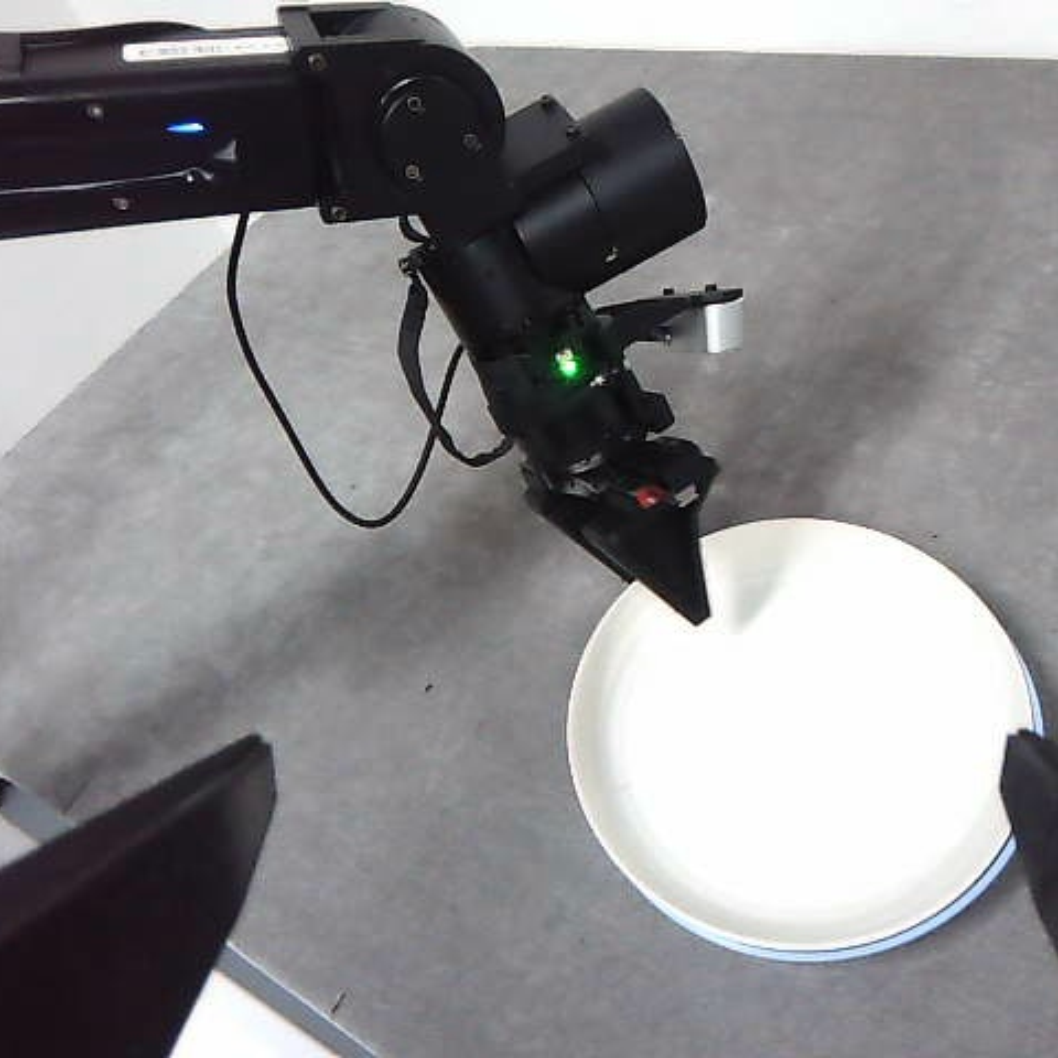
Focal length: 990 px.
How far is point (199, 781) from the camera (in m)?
0.108
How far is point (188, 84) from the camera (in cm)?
29.6
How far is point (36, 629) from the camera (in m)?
0.651
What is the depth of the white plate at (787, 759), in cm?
47.1
